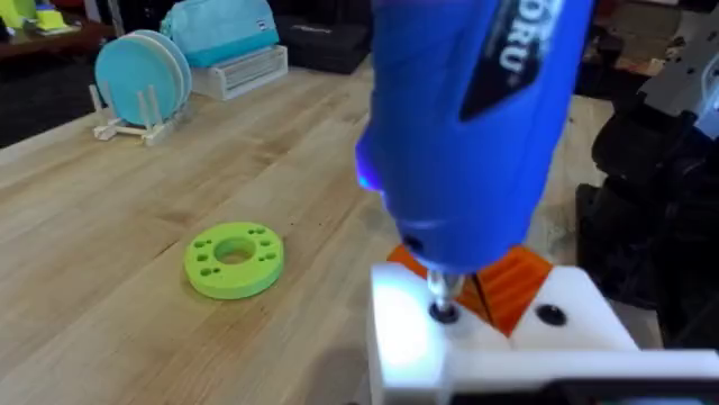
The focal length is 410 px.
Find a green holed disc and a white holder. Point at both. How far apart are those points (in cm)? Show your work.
Green holed disc: at (236, 252), depth ≈ 40.6 cm
White holder: at (114, 125), depth ≈ 58.4 cm
Offset in the image plane ≈ 27.9 cm
Depth offset = 58.4 - 40.6 = 17.8 cm
Total distance = sqrt(offset in the image plane^2 + depth offset^2) = sqrt(27.9^2 + 17.8^2) = 33.1 cm
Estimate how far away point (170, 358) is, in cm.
31.5
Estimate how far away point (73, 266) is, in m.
0.385
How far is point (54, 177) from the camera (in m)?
0.497
